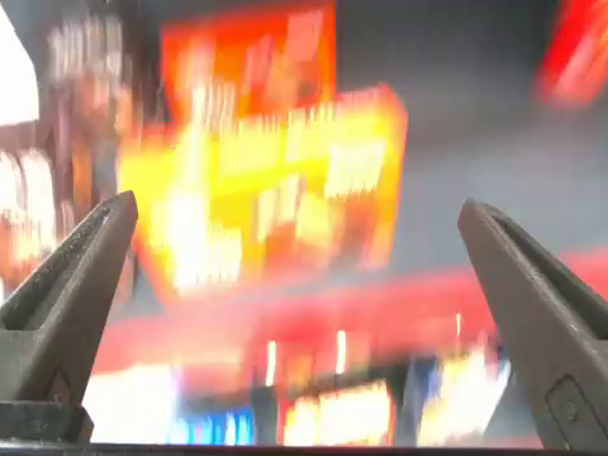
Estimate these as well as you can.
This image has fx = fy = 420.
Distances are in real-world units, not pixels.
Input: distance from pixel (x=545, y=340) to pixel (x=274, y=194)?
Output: 7.0 inches
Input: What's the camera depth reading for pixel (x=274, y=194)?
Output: 9.6 inches
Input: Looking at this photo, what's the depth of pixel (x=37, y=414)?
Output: 2.2 inches
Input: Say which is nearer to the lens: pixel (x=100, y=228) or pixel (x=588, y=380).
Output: pixel (x=588, y=380)
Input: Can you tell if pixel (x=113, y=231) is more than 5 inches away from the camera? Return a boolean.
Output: false
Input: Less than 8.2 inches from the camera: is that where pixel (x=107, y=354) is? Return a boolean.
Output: false
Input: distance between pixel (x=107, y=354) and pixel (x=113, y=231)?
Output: 7.9 inches
